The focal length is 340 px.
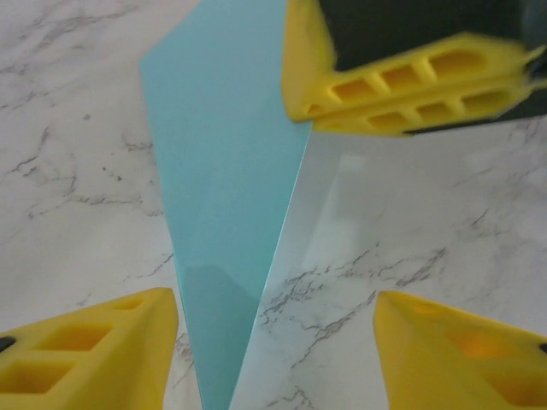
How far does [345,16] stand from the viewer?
0.224 feet

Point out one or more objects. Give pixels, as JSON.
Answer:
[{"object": "paper plane", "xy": [223, 171]}]

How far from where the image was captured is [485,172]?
0.169 metres

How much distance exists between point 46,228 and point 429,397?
0.164m

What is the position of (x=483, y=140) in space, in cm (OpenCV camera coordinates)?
(11.3, -3.4, 17.7)

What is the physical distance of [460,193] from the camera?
0.539 feet

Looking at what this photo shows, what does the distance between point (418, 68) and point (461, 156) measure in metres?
0.125

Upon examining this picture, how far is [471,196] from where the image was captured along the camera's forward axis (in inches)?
6.45

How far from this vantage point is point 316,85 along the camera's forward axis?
79 mm

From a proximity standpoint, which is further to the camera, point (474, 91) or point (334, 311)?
point (334, 311)

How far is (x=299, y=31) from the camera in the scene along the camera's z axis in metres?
0.081

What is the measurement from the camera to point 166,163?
16.2 cm

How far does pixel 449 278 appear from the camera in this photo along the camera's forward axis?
147 millimetres

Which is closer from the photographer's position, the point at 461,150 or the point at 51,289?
the point at 51,289

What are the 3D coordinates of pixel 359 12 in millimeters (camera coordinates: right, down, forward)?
(17, -38, 66)

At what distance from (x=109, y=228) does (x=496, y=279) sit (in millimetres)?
176

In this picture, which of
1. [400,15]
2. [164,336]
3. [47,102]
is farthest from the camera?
[47,102]

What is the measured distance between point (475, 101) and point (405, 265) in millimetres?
87
